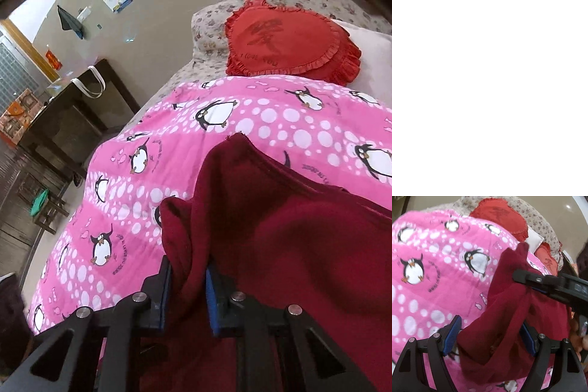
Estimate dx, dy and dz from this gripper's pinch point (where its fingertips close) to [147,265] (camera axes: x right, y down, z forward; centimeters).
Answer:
(-4.5, 2.6, 6.4)

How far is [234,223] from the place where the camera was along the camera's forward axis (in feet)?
0.409

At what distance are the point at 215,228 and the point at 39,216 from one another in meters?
1.748

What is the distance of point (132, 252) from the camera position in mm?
203

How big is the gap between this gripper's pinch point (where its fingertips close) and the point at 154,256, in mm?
78

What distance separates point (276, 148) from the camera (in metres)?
0.160

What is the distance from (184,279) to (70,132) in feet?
7.480

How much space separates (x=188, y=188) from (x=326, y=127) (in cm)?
16.4

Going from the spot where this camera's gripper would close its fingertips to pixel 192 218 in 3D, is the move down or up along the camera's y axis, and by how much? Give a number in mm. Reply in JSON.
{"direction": "up", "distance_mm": 35}

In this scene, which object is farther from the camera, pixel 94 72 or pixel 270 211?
pixel 94 72

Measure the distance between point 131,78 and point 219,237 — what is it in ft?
5.298

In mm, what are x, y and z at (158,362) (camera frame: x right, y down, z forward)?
(-25, 117, 90)

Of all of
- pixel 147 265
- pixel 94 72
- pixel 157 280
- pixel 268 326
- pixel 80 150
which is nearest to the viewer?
pixel 268 326

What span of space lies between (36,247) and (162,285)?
218.0 centimetres

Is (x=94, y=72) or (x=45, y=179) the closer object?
(x=94, y=72)

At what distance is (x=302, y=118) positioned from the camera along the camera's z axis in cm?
16.2

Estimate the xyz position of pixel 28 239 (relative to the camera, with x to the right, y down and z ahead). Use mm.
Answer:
(-1773, 405, 1336)

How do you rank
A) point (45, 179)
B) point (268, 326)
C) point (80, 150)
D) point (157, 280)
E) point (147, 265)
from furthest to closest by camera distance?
point (80, 150)
point (45, 179)
point (147, 265)
point (157, 280)
point (268, 326)

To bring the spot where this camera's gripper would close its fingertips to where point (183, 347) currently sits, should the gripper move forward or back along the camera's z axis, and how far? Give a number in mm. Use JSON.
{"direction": "back", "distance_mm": 28}

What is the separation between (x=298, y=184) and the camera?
0.391ft

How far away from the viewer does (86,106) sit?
5.625 ft

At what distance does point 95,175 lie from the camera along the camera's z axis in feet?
1.050

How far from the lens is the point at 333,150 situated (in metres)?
0.138

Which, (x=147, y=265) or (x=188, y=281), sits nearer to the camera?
(x=188, y=281)

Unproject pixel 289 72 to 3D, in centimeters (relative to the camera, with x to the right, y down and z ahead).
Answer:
(23.1, -30.6, 33.9)

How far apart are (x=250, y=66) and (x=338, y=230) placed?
0.508 meters

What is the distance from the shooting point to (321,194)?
11.0cm
